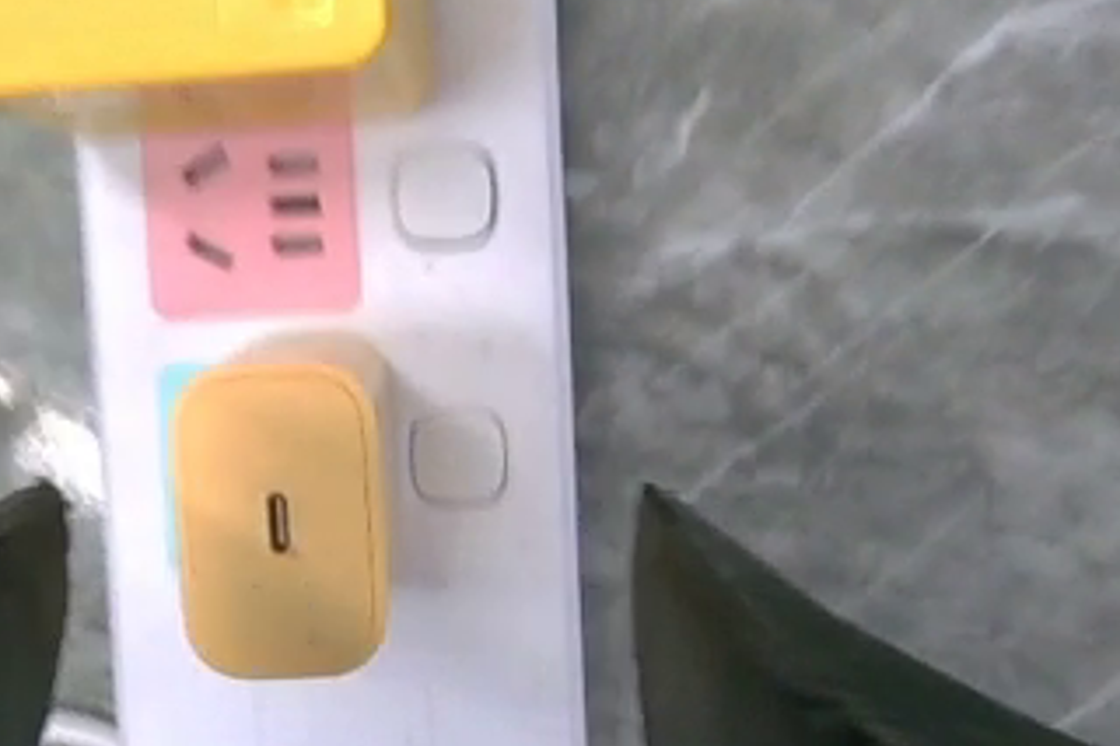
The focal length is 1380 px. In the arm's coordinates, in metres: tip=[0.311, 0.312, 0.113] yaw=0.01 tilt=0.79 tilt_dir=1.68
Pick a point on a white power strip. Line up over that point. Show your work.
White power strip: at (460, 723)
Going straight down, the gripper lands at: (375, 475)
Error right in the image ~ 0.009 m
Error up in the image ~ -0.048 m
Image right, in the arm's axes = (cos(yaw), sin(yaw)) = (cos(0.01), sin(0.01)) = (1.000, 0.010)
Image up, in the arm's axes = (-sin(yaw), cos(yaw)) = (-0.010, 1.000)
Move = error right * image right + error up * image up = 0.009 * (1.000, 0.010) + (-0.048) * (-0.010, 1.000) = (0.009, -0.048) m
Goal = tip + move = (0.311, 0.312) + (0.009, -0.048) = (0.320, 0.264) m
Distance to move = sqrt(0.009**2 + (-0.048)**2) = 0.049 m
Lined up already (within 0.02 m)? 0.049 >= 0.02, so no
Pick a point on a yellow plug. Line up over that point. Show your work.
Yellow plug: at (281, 432)
Going straight down, the gripper lands at: (375, 475)
Error right in the image ~ -0.013 m
Error up in the image ~ 0.005 m
Image right, in the arm's axes = (cos(yaw), sin(yaw)) = (cos(0.01), sin(0.01)) = (1.000, 0.010)
Image up, in the arm's axes = (-sin(yaw), cos(yaw)) = (-0.010, 1.000)
Move = error right * image right + error up * image up = -0.013 * (1.000, 0.010) + 0.005 * (-0.010, 1.000) = (-0.013, 0.005) m
Goal = tip + move = (0.311, 0.312) + (-0.013, 0.005) = (0.298, 0.317) m
Distance to move = sqrt((-0.013)**2 + 0.005**2) = 0.014 m
Lined up already (within 0.02 m)? 0.014 < 0.02, so yes
